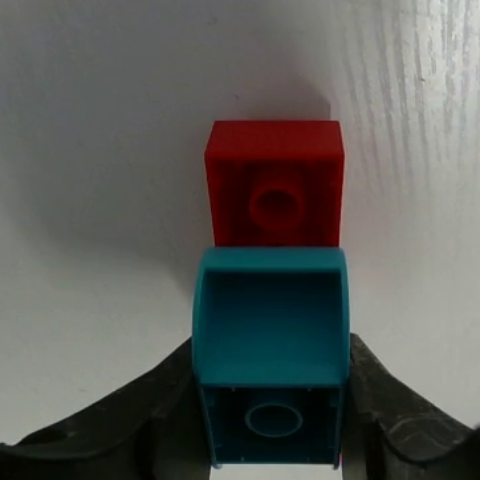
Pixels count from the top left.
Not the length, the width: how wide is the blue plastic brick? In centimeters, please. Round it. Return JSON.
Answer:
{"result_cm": 3}
